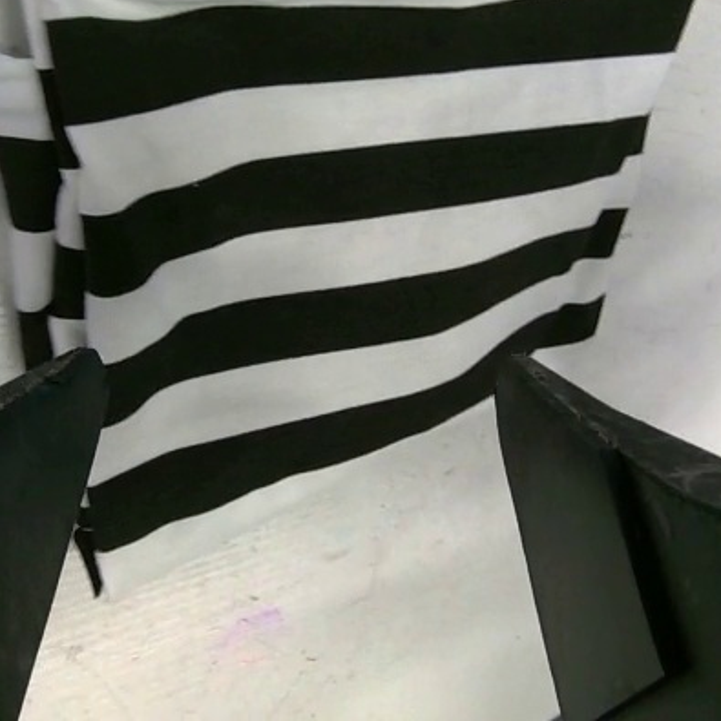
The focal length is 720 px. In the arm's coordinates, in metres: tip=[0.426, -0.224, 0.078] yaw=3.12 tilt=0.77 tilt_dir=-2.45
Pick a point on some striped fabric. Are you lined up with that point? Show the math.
Striped fabric: pixel (322, 123)
Where the gripper would land, going straight down: (179, 286)
Gap right in the image ≈ 0.043 m
Gap up in the image ≈ 0.039 m
Image right, in the arm's axes = (cos(yaw), sin(yaw)) = (cos(3.12), sin(3.12)) = (-1.000, 0.022)
Image up, in the arm's axes = (-sin(yaw), cos(yaw)) = (-0.022, -1.000)
Move = gap right · image right + gap up · image up = 0.043 · (-1.000, 0.022) + 0.039 · (-0.022, -1.000) = (-0.044, -0.038) m
New position = tip + move = (0.426, -0.224) + (-0.044, -0.038) = (0.382, -0.262) m
Distance to move = √((-0.044)² + (-0.038)²) = 0.058 m
Lined up (within 0.02 m)? 0.058 ≥ 0.02, so no
